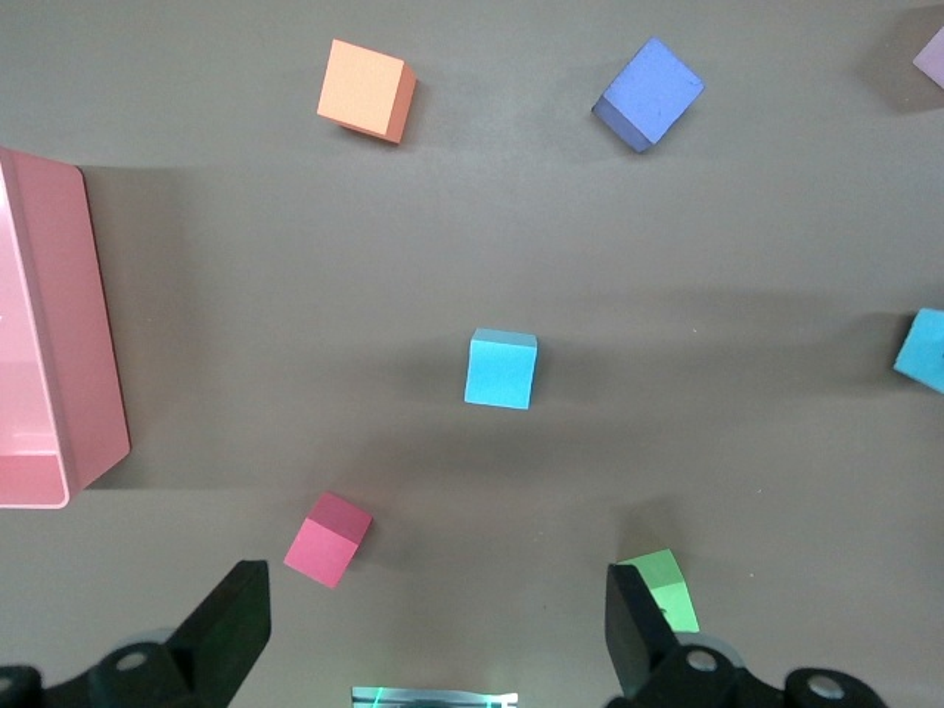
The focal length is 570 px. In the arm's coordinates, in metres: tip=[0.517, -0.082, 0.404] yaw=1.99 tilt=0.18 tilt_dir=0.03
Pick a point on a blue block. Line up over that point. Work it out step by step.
Blue block: pixel (651, 95)
Going straight down, the gripper lands at: (495, 316)
Error right in the image ≈ 0.128 m
Error up in the image ≈ 0.188 m
Image right, in the arm's axes = (cos(yaw), sin(yaw)) = (cos(1.99), sin(1.99)) = (-0.407, 0.913)
Image up, in the arm's axes = (-sin(yaw), cos(yaw)) = (-0.913, -0.407)
Move = error right × image right + error up × image up = 0.128 × (-0.407, 0.913) + 0.188 × (-0.913, -0.407) = (-0.224, 0.040) m
Target = tip + move = (0.517, -0.082) + (-0.224, 0.040) = (0.293, -0.042) m
Distance to move = √((-0.224)² + 0.040²) = 0.228 m
Already lined up (within 0.02 m)? 0.228 ≥ 0.02, so no
